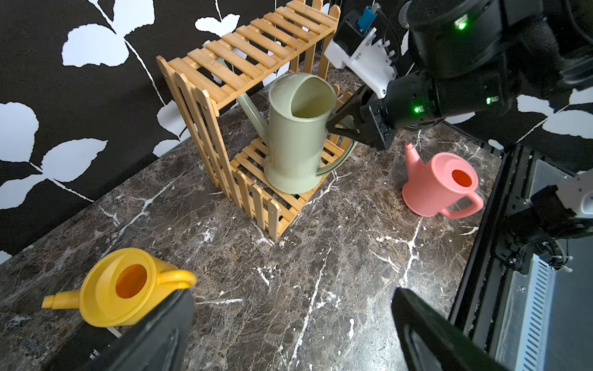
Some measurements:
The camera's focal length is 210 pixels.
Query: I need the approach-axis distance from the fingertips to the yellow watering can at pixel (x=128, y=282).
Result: 15 centimetres
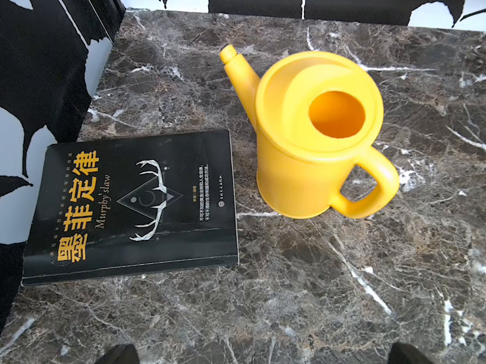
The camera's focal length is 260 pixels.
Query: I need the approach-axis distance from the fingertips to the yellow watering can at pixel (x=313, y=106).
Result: 15 centimetres
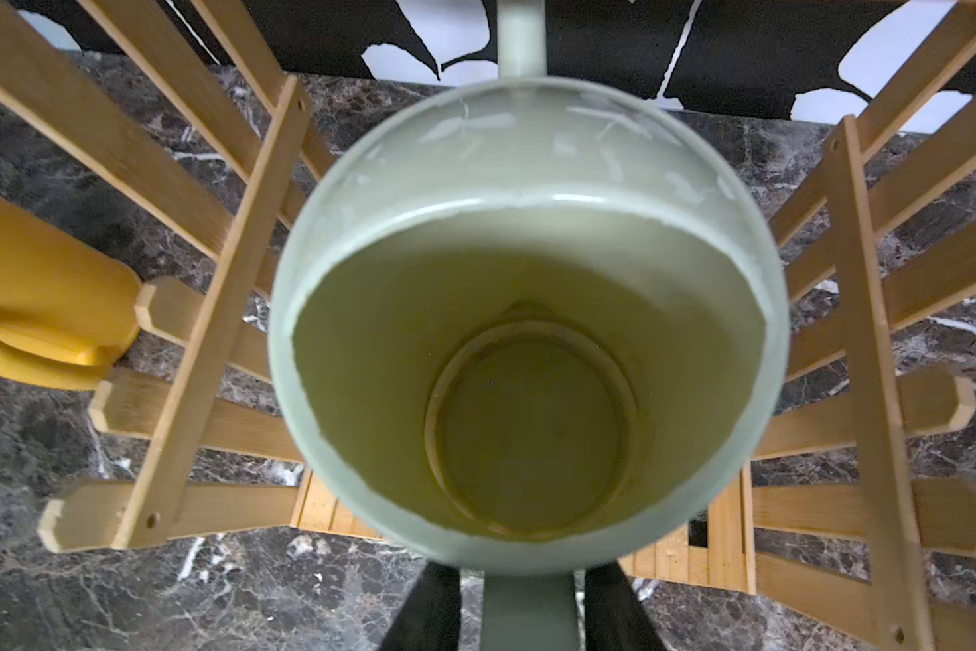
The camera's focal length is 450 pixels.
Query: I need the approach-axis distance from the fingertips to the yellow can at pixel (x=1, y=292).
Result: 17 centimetres
